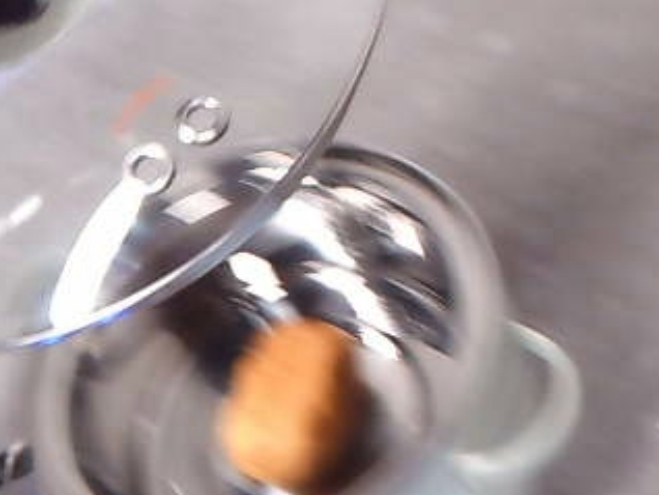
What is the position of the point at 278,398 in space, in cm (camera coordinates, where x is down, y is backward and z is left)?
(7.3, -44.6, 2.4)

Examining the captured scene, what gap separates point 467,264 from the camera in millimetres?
411

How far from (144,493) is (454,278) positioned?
7.74 inches

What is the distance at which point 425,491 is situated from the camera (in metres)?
0.372

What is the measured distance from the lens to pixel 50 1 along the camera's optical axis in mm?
280

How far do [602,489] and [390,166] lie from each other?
0.198 metres

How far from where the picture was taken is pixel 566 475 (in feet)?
1.576

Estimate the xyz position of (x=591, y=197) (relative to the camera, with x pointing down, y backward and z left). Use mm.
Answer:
(-32, -591, -167)

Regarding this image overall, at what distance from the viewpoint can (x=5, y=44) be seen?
283mm

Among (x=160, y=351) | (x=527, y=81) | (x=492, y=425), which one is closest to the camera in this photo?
(x=492, y=425)

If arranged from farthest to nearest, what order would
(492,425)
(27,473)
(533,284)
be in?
(533,284) → (492,425) → (27,473)

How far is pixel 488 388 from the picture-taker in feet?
1.256

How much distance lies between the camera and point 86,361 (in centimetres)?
47.8

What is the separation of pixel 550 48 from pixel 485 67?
4.8 cm

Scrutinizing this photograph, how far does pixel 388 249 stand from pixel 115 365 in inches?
6.16

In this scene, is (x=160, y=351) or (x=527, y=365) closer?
(x=527, y=365)

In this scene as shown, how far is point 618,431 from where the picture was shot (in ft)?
1.596

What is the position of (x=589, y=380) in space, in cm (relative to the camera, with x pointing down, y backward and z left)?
(7.4, -51.1, -14.5)

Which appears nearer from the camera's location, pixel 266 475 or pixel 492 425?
pixel 492 425

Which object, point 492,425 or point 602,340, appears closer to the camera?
point 492,425

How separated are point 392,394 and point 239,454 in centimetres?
10.1

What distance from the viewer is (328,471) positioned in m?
0.457

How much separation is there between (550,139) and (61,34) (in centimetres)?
42.0
